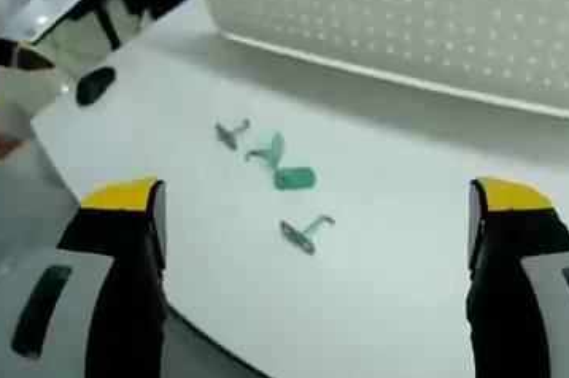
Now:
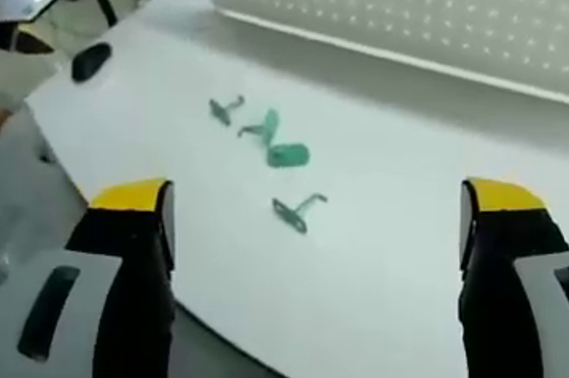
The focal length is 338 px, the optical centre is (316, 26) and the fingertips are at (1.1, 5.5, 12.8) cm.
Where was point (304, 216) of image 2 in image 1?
[312, 237]
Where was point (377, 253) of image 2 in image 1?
[383, 272]
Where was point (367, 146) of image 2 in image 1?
[372, 169]
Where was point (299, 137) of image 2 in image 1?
[305, 160]
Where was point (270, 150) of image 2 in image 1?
[277, 173]
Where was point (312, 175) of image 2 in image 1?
[318, 198]
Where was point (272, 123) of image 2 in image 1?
[278, 146]
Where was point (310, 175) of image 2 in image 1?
[317, 198]
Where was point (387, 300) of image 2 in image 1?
[393, 317]
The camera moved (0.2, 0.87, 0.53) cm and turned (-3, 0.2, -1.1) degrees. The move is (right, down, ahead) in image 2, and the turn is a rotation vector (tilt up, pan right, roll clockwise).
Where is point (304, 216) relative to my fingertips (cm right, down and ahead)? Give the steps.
Same point in image 1: (312, 237)
Lens distortion: too large to triangulate
Depth by eye ~ 28.0 cm
Right of the camera ~ -1.1 cm
Down from the camera ~ 17.7 cm
From the fingertips = (right, down, depth) - fingertips = (-1.1, 17.7, 28.0) - (1.1, 5.5, 12.8) = (-2.2, 12.2, 15.2) cm
Between the fingers? no
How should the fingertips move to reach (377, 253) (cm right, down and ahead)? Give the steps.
Same point in image 1: (383, 272)
Lens distortion: too large to triangulate
Depth by eye ~ 23.8 cm
Right of the camera ~ 5.2 cm
Down from the camera ~ 19.4 cm
From the fingertips = (right, down, depth) - fingertips = (5.2, 19.4, 23.8) - (1.1, 5.5, 12.8) = (4.1, 13.9, 11.0) cm
Between the fingers? no
